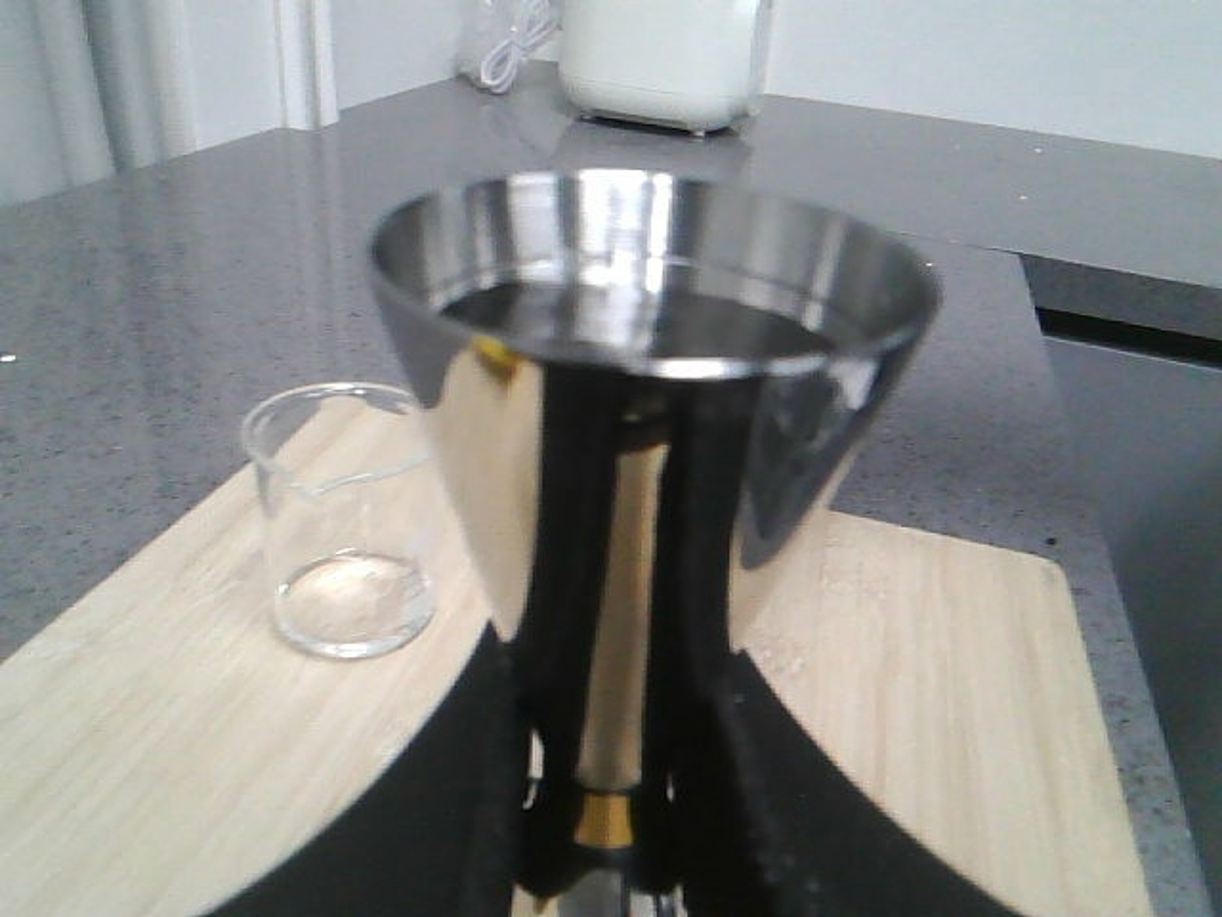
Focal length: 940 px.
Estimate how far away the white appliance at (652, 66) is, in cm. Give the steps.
Physical size ≈ 21.5 cm
Endpoints: (560, 66), (764, 66)
Size in pixels = 764 - 560 = 204 px
Distance from the camera = focal length × physical size / size in pixels = 940 × 21.5 / 204 = 99.1 cm
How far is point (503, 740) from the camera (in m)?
0.08
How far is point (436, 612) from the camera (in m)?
0.27
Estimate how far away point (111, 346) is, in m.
0.44
